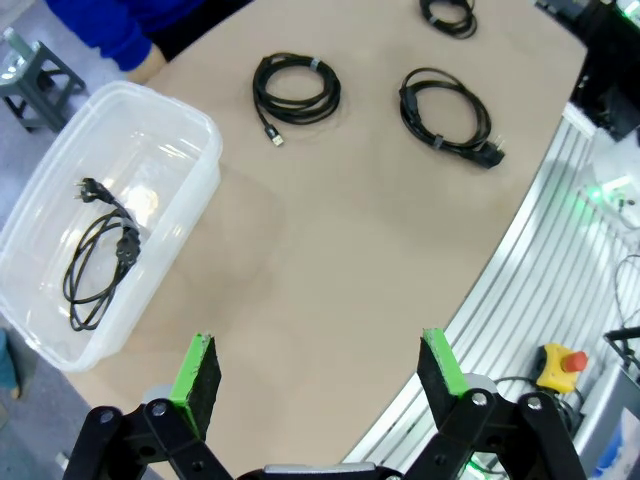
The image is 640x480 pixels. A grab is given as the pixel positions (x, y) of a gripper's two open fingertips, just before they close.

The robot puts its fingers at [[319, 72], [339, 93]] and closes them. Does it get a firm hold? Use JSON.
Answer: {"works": false, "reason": "too_narrow"}

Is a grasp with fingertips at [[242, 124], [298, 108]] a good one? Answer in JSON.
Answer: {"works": false, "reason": "finger_hits_object"}

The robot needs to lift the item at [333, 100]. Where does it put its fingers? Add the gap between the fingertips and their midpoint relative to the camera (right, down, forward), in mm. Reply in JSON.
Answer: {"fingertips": [[311, 88], [344, 75]], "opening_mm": 60, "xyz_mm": [16, -258, 530]}

